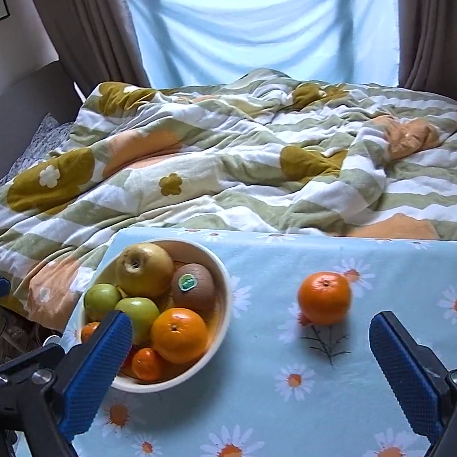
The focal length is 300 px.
The span of the lone mandarin from edge to edge is 2 inches.
The rumpled duvet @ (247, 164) appears at a camera distance of 30 inches.
